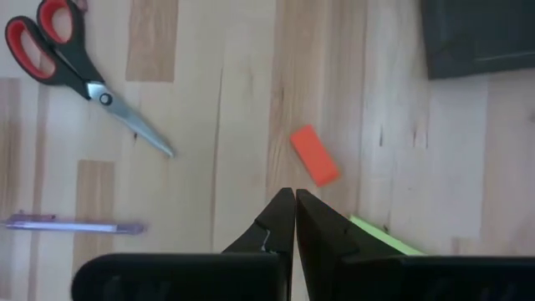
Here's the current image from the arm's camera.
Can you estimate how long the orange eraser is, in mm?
50 mm
